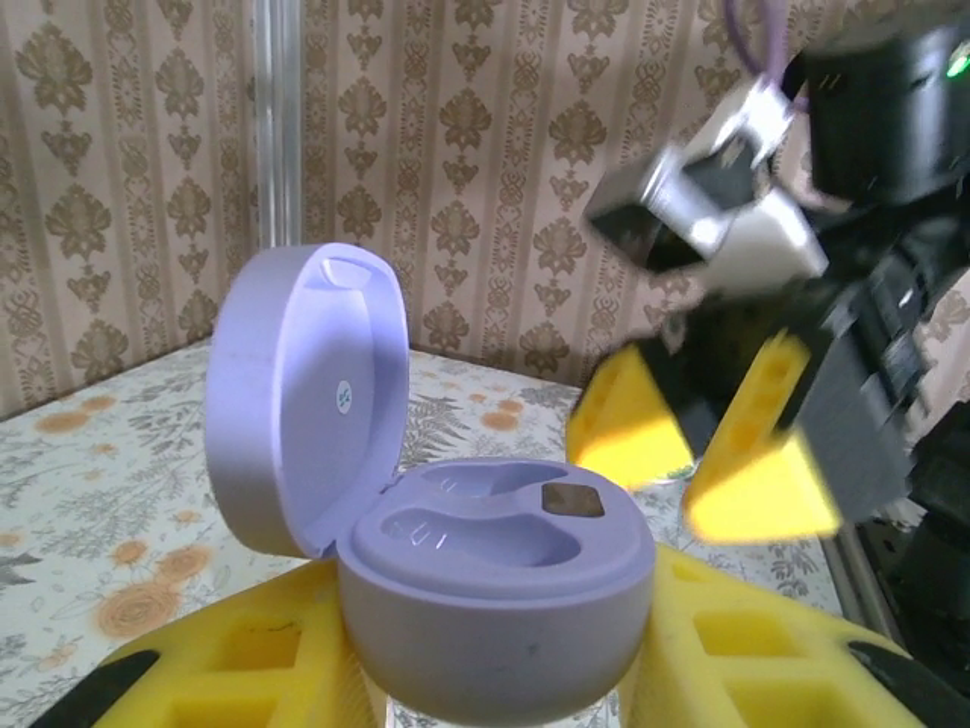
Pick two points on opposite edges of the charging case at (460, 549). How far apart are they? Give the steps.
Real size ~ 5.7 cm
Edge pixels: (218, 318), (608, 691)
Size in the image = sqrt((608 - 218)**2 + (691 - 318)**2) = 540 px
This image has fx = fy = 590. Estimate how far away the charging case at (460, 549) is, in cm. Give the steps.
Depth = focal length * real size / size in the image = 590 * 5.7 / 540 = 6.2 cm
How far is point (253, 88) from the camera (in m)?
0.757
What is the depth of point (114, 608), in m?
0.352
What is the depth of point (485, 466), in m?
0.103
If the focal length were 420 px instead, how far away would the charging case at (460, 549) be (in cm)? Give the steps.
Depth = focal length * real size / size in the image = 420 * 5.7 / 540 = 4.4 cm
